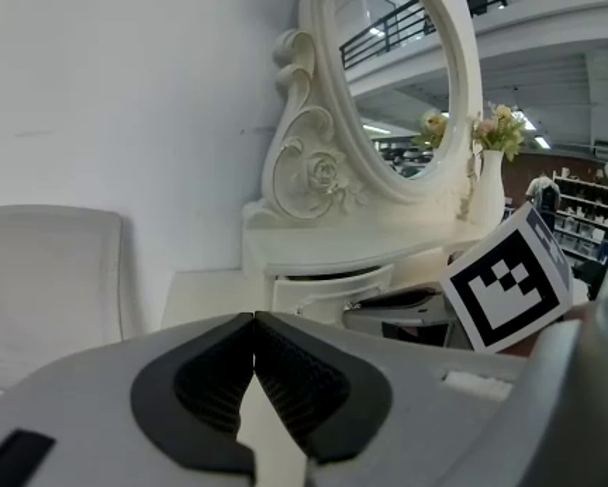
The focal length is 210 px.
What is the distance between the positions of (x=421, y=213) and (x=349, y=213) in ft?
0.758

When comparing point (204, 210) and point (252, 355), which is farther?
point (204, 210)

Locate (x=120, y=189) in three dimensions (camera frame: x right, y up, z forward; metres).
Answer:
(-0.291, 0.078, 0.251)

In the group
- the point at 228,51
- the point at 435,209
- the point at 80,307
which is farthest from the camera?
the point at 435,209

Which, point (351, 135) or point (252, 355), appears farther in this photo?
point (351, 135)

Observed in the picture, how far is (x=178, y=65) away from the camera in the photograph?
22.0cm

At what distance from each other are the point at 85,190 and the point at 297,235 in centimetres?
36.5

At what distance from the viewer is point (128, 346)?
0.062 meters

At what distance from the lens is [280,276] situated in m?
0.234

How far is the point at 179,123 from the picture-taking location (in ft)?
0.849

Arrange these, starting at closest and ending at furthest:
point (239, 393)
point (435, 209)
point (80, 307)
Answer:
point (239, 393) → point (80, 307) → point (435, 209)

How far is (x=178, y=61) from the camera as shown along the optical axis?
0.217 m

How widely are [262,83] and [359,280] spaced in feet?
1.106

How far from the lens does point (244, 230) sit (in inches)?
13.11

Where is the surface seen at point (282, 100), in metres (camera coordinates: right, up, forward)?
(-0.029, 0.244, 0.313)

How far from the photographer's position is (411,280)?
438mm

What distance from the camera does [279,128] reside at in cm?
30.2

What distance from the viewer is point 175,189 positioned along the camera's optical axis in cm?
29.3

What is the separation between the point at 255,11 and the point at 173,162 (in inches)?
12.14

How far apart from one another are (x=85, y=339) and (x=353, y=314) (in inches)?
14.73

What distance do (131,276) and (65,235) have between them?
0.136 metres

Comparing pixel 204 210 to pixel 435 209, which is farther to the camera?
pixel 435 209

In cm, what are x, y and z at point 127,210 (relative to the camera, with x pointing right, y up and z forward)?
(-28.5, 4.5, 26.8)
